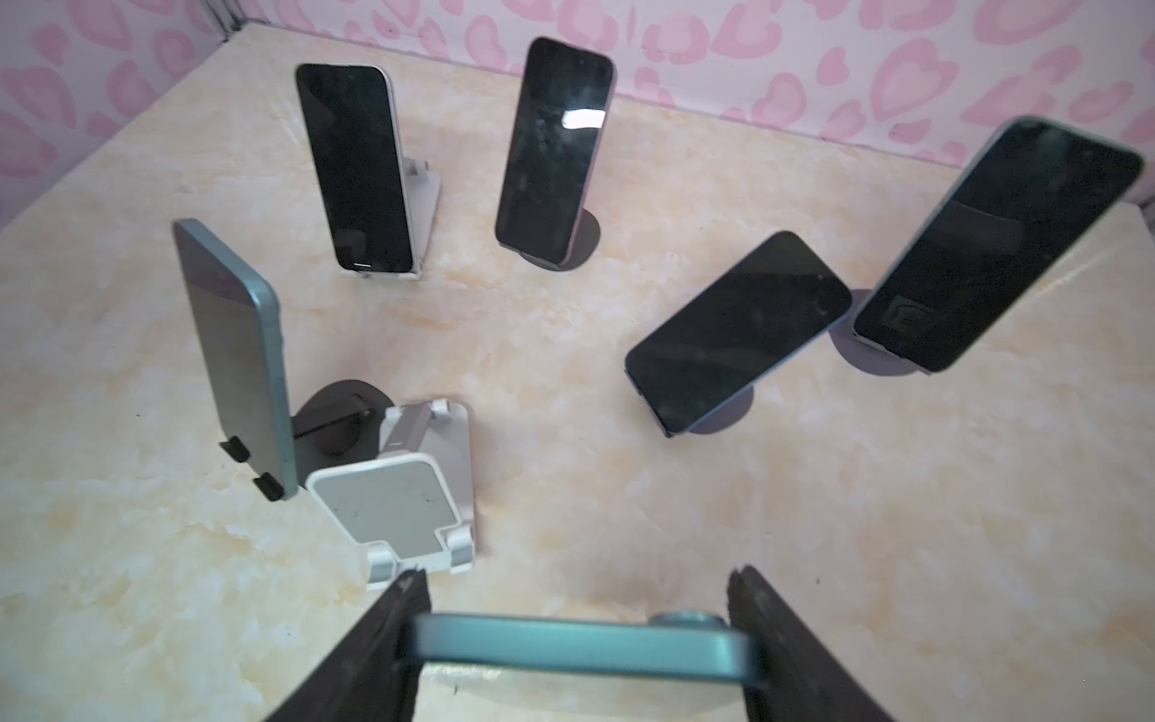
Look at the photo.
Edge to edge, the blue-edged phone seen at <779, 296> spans 3 inches.
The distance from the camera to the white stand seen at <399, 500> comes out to 9 inches.
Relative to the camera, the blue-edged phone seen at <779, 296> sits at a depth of 11 inches.
